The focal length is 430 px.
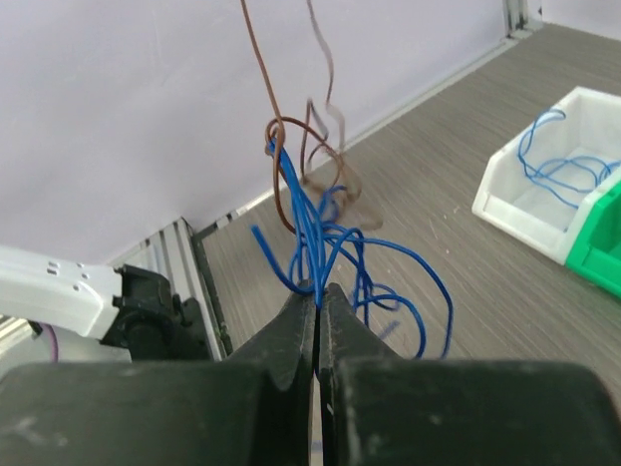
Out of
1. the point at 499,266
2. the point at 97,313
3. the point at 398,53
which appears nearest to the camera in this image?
the point at 97,313

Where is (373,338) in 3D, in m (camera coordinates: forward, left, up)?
(0.091, -0.014, -0.023)

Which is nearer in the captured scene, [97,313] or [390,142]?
[97,313]

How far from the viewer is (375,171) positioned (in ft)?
2.163

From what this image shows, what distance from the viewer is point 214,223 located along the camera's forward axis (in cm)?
77.8

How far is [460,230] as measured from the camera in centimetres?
51.9

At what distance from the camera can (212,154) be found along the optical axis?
2.456 ft

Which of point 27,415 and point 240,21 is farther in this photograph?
point 240,21

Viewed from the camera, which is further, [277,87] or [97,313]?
[277,87]

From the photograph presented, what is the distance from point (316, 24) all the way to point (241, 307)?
1.500 ft

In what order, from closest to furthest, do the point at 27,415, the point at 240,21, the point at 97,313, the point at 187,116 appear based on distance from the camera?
the point at 27,415, the point at 97,313, the point at 240,21, the point at 187,116

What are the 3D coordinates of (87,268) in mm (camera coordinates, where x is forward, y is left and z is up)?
(453, 231, -37)

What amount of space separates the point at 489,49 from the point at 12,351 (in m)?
1.027

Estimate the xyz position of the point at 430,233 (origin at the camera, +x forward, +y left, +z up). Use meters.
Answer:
(0.535, -0.150, -0.001)

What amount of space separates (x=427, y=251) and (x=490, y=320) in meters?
0.118

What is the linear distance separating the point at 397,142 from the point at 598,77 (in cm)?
29.4

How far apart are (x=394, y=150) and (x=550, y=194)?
0.248m

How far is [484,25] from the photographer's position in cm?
79.8

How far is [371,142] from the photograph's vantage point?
0.711 meters

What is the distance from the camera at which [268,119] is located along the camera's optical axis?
0.750m

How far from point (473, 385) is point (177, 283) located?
0.681 m

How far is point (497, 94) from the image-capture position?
0.658m

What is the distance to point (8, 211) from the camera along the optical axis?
679 millimetres
